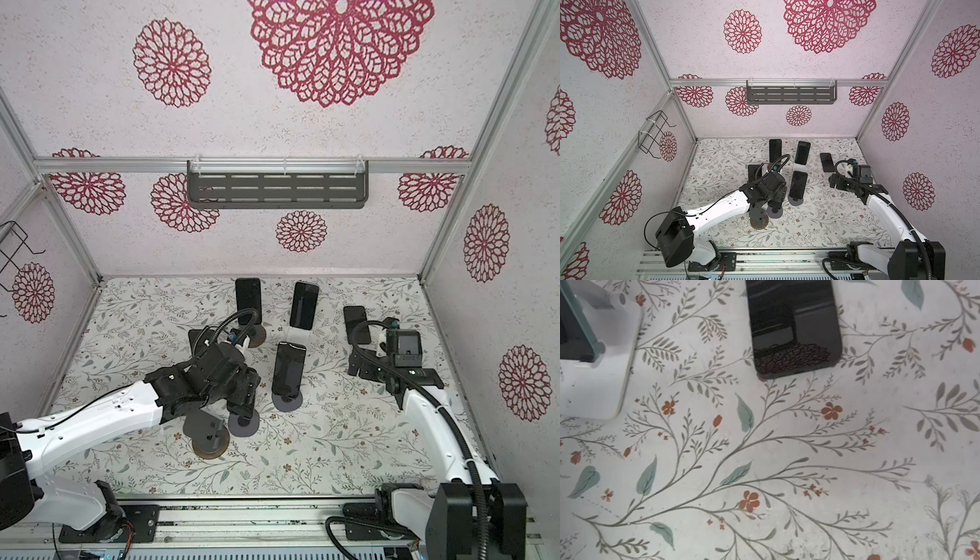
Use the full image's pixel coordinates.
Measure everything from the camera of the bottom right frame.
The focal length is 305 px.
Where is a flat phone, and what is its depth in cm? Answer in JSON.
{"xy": [789, 288], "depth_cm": 25.8}
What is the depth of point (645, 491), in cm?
25.4
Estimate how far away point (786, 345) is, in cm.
24.7
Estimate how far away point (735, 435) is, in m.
0.25
